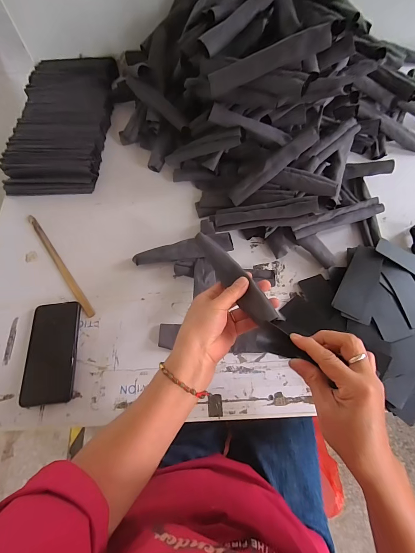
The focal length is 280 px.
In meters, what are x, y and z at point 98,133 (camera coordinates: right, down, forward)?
(-0.248, -0.326, 0.642)

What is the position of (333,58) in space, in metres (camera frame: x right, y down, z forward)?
(0.218, -0.377, 0.487)

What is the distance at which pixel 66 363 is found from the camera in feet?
1.517

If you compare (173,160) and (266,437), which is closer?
(266,437)

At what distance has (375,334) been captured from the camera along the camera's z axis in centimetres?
44.6

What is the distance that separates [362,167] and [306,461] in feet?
1.812

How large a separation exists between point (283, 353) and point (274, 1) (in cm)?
59.6

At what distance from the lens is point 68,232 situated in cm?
57.8

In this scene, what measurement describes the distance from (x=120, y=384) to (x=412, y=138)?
783mm

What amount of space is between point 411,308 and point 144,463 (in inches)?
17.90

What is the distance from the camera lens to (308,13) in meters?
0.478

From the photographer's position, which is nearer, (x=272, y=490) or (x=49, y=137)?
(x=272, y=490)

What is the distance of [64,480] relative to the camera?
0.879 ft

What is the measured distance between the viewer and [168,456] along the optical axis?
440 mm

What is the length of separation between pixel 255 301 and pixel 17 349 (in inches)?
16.21

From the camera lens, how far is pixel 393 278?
478 mm

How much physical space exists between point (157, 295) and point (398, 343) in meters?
0.401

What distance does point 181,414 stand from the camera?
12.90 inches

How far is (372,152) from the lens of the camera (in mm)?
629

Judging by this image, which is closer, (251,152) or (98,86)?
(251,152)

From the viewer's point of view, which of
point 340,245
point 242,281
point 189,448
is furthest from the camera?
point 340,245

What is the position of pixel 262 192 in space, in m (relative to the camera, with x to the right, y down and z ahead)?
(0.104, -0.160, 0.536)

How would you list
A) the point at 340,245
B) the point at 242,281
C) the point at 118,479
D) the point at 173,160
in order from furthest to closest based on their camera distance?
the point at 173,160, the point at 340,245, the point at 242,281, the point at 118,479
